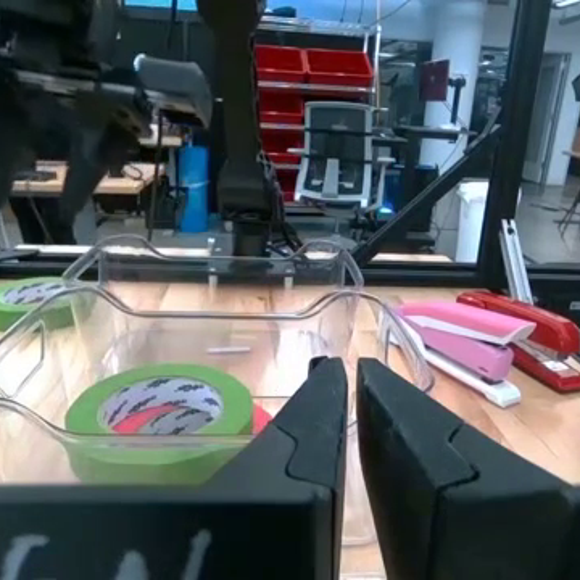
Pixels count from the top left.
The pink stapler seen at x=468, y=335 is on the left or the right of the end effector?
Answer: right
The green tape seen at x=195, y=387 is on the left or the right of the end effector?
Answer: left
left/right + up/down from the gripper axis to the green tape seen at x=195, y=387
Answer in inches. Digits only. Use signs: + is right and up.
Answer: [-3.6, -5.4]
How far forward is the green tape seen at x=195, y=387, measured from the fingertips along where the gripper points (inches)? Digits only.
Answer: 9.3
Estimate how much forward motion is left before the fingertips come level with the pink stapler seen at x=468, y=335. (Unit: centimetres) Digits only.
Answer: 35.5
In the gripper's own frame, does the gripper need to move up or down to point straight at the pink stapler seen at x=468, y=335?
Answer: down
